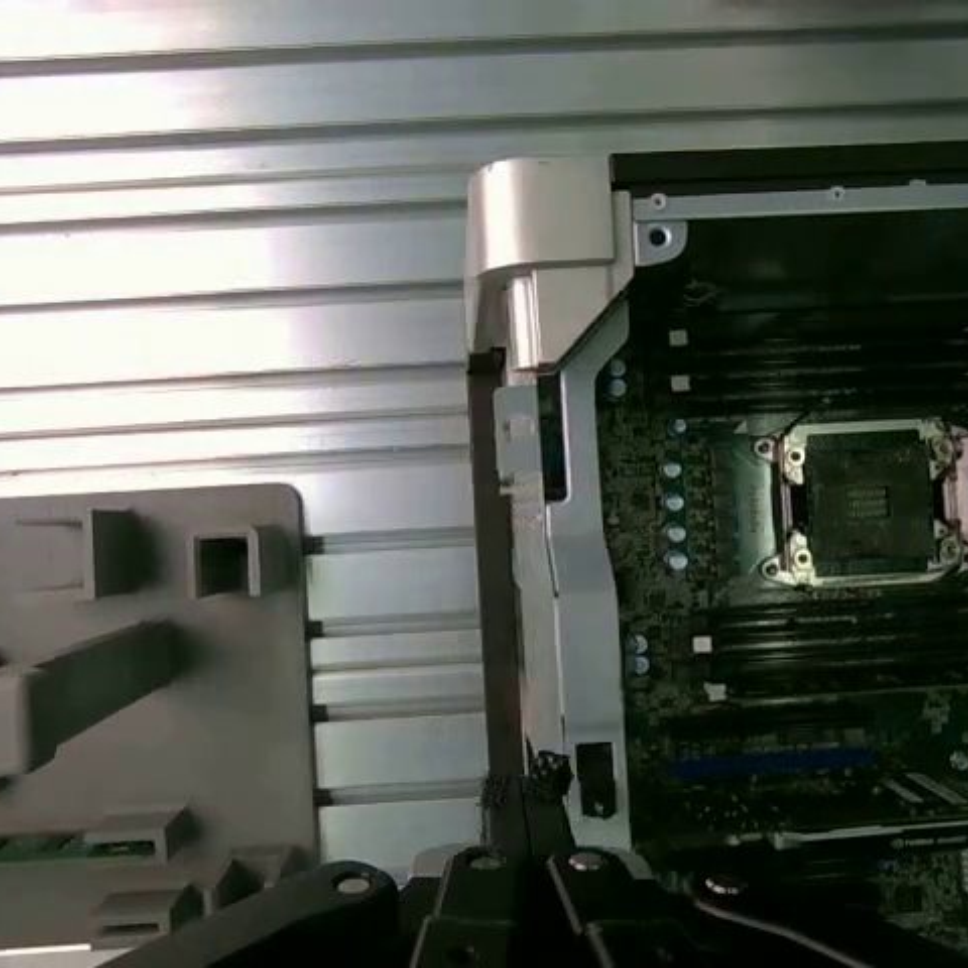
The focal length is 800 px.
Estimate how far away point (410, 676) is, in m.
0.379
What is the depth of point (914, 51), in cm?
38.5
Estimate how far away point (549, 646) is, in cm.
23.0
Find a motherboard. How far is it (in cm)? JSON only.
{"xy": [862, 525], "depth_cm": 36.5}
